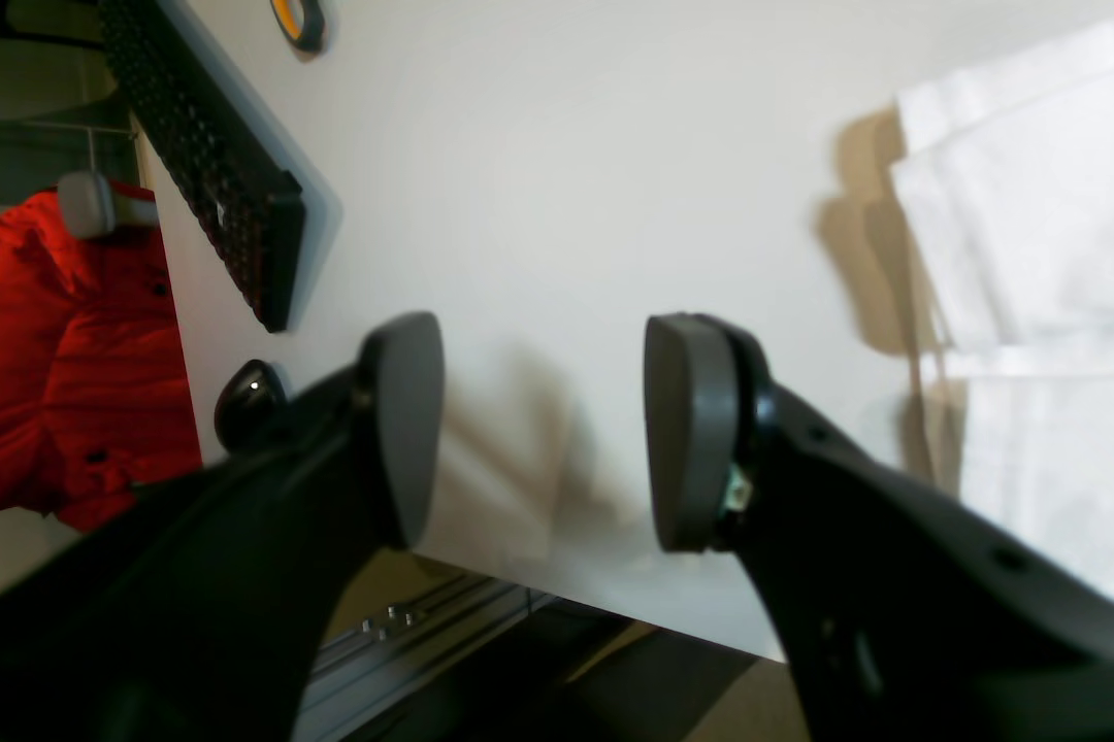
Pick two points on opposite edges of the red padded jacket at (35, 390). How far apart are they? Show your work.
Physical size ≈ 53.6 cm
Opposite edges: (3, 212), (59, 520)
Size in the image = sqrt((59 - 3)^2 + (520 - 212)^2) = 313 px
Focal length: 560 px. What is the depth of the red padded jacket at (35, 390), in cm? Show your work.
Distance from the camera = focal length * physical size / size in the image = 560 * 53.6 / 313 = 95.9 cm
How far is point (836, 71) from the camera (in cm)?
17.8
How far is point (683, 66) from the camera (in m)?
0.211
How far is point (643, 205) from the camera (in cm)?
23.1
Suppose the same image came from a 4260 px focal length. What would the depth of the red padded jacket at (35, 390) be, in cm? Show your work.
Distance from the camera = focal length * physical size / size in the image = 4260 * 53.6 / 313 = 729.5 cm
